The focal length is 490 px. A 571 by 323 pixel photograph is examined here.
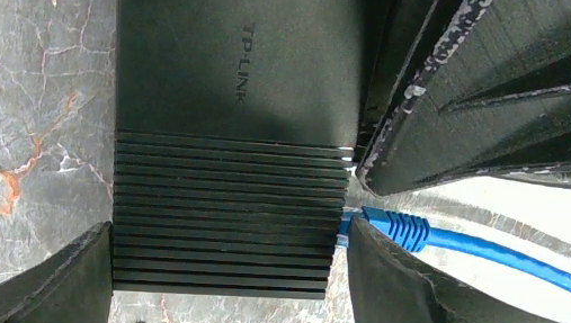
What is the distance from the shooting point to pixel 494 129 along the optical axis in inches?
4.67

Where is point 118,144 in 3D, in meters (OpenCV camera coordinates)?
(-0.044, -0.004, 0.125)

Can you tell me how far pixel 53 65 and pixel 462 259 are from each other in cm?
15.9

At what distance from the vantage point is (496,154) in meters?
0.125

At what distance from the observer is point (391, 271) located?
0.107 metres

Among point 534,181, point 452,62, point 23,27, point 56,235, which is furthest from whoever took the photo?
point 534,181

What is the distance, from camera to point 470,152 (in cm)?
12.5

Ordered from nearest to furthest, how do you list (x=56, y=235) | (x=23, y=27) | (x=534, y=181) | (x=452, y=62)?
(x=452, y=62) < (x=23, y=27) < (x=56, y=235) < (x=534, y=181)

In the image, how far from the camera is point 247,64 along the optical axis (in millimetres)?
122

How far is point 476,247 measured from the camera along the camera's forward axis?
16.8 centimetres

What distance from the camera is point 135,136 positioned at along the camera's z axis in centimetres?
12.4

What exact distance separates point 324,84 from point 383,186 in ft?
0.109

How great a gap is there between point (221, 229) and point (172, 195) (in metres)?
0.017

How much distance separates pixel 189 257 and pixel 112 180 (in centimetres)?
4.0

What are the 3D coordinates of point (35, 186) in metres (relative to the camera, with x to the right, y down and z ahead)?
(-0.081, 0.008, 0.151)

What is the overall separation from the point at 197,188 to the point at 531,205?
0.125 meters

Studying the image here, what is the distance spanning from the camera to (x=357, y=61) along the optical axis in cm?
12.6

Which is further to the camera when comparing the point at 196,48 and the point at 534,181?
the point at 534,181

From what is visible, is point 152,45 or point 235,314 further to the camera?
point 235,314

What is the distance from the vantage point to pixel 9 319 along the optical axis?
0.074 m

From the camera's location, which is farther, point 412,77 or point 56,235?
point 56,235

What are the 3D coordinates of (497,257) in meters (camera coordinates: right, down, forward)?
(0.071, 0.032, 0.170)

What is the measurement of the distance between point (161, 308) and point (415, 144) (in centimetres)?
11.1
